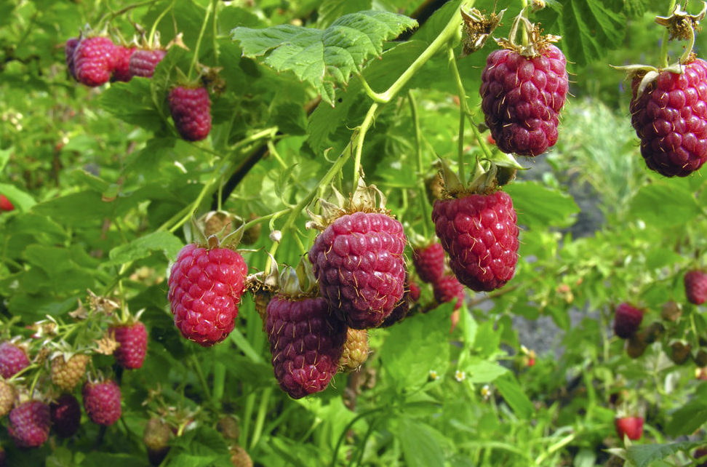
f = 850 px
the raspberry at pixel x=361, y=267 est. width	19 mm.
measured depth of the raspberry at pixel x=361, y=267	179 mm.
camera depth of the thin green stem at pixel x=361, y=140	180 mm.
